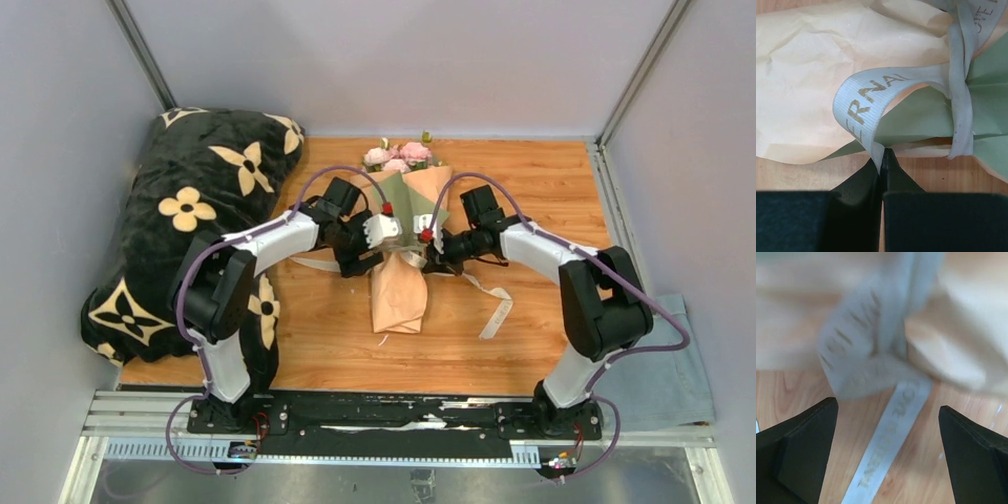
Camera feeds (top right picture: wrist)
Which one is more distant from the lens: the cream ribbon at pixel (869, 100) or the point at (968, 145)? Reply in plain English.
Of the cream ribbon at pixel (869, 100) and the point at (968, 145), the more distant from the viewpoint is the point at (968, 145).
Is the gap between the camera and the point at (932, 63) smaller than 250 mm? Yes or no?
yes
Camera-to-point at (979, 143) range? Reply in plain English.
From where the picture was taken, the point at (979, 143) is about 143 mm away.
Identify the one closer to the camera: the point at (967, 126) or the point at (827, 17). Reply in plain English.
Between the point at (967, 126) and the point at (827, 17), the one more in the foreground is the point at (967, 126).
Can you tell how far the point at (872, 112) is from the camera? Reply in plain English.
The point at (872, 112) sits 102 mm from the camera.
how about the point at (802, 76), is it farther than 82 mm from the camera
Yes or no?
yes
